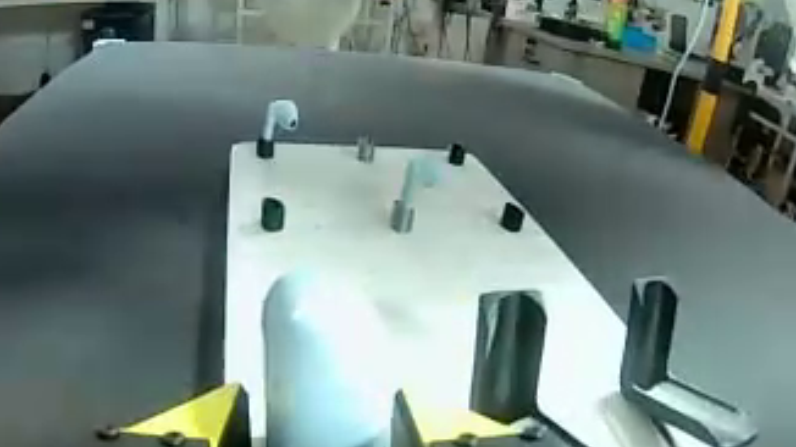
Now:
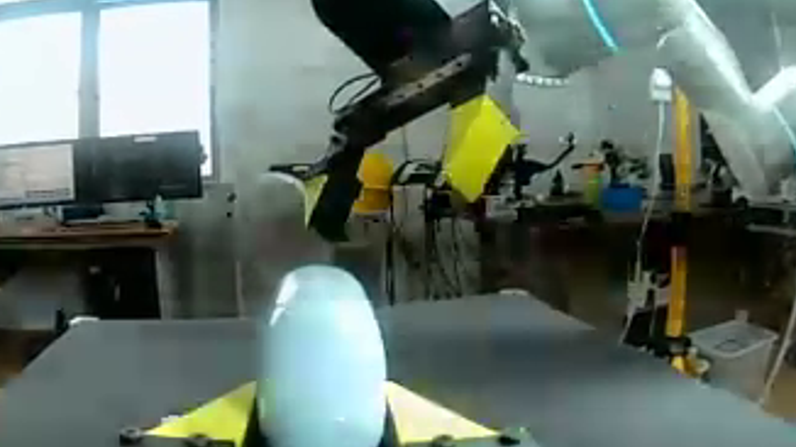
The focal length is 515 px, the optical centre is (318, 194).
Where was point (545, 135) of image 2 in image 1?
out of view
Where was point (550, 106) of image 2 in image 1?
out of view
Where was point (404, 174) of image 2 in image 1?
out of view
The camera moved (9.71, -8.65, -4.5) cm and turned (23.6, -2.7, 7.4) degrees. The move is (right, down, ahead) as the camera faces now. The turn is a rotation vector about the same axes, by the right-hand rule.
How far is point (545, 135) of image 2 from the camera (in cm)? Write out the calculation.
Match in image 1: out of view, so can't triangulate
Estimated depth ≈ 289.8 cm
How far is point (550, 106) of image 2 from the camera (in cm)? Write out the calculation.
Match in image 1: out of view, so can't triangulate
Estimated depth ≈ 289.0 cm
